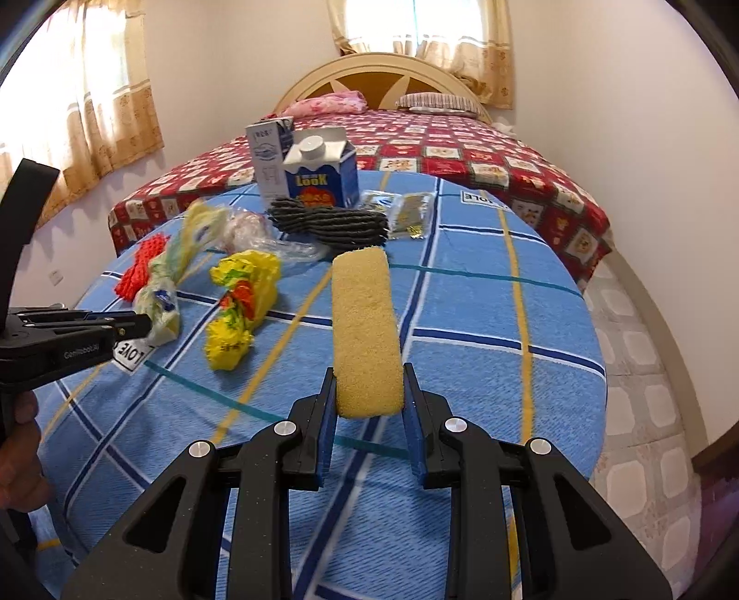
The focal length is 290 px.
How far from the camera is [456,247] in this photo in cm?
25.9

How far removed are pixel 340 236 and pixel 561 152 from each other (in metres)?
2.579

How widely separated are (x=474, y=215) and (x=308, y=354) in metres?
0.242

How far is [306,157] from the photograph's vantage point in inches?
11.44

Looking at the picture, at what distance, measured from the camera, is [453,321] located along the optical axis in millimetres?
189

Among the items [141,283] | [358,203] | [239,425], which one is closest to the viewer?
[239,425]

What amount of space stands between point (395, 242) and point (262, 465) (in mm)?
244

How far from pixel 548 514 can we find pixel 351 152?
1.193ft

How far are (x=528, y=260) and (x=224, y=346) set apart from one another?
0.258 metres

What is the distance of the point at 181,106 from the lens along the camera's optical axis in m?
1.620

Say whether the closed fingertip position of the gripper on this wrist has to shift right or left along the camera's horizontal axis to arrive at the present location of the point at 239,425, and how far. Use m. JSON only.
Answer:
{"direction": "left", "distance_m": 0.074}

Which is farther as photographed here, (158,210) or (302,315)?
(158,210)

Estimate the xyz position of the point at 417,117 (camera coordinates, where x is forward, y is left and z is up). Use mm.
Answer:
(1494, -328, 1161)

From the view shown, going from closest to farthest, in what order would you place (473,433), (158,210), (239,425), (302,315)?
(473,433)
(239,425)
(302,315)
(158,210)

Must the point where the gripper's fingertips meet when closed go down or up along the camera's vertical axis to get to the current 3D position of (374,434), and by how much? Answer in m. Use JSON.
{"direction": "down", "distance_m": 0.031}

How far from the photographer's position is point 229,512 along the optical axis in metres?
0.103

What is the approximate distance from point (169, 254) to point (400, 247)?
8.71 inches

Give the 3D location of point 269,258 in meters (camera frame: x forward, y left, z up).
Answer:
(0.204, 0.072, 0.033)

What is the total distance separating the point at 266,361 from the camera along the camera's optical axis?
0.588ft

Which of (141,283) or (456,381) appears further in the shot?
(141,283)

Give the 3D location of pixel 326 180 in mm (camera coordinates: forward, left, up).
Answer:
(306, 45, 141)

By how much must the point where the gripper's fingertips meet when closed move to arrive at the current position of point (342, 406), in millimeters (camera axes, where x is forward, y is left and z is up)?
(-24, 10, -4)

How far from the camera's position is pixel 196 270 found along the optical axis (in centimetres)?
27.2

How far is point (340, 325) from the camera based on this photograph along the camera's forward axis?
125mm

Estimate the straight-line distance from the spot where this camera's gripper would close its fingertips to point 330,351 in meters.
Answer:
0.058

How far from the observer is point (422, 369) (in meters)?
0.163

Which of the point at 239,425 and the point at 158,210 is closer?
the point at 239,425
